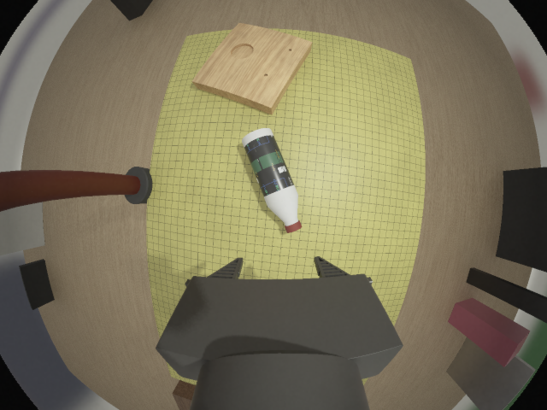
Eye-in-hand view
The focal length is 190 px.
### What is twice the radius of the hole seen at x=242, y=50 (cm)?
5.2 centimeters.

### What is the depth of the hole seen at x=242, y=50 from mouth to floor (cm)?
0.9 centimeters.

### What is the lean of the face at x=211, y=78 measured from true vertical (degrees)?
90°.

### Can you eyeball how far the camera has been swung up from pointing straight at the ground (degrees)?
3°.

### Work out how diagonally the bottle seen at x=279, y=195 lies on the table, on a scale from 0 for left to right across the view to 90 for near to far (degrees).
68°.

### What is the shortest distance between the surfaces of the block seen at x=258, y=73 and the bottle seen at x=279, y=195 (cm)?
4.5 centimeters.

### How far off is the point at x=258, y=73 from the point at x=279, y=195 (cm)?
26.1 centimeters.

